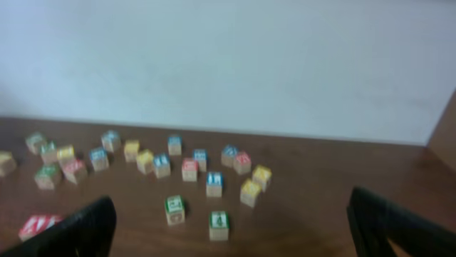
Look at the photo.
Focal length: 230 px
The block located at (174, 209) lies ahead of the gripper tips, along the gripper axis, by 22.7 cm.
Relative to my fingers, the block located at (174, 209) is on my left.
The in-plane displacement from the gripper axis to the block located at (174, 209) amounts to 8.8 cm left and 21.9 cm down.
